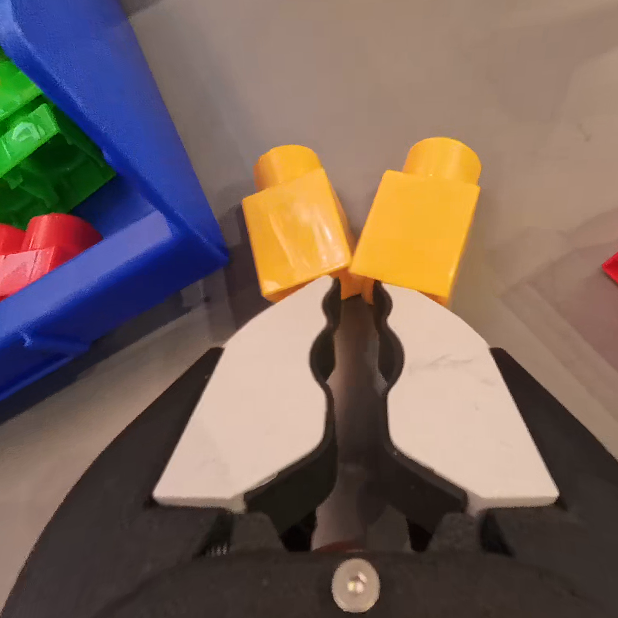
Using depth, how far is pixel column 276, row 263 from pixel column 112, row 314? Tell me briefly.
Around 6.0 centimetres, point to point.
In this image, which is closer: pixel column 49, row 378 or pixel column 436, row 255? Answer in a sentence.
Pixel column 436, row 255 is the nearer one.
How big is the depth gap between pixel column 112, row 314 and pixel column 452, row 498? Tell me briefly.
By about 8.4 centimetres.
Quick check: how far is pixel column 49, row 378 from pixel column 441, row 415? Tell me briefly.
approx 18.3 centimetres
